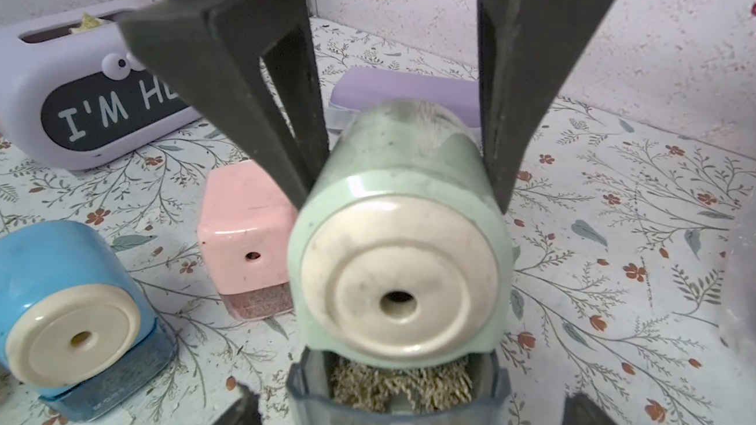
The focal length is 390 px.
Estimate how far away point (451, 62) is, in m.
0.58
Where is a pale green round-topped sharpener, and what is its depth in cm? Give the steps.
Pixel: (397, 243)
Edges: (291, 233), (507, 233)
Apparent size = 507 - 291 = 216 px
Real size: about 5.0 cm
Distance from the camera = focal length * real size / apparent size = 390 * 5.0 / 216 = 9.0 cm
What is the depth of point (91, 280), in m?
0.18
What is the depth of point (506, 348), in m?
0.25
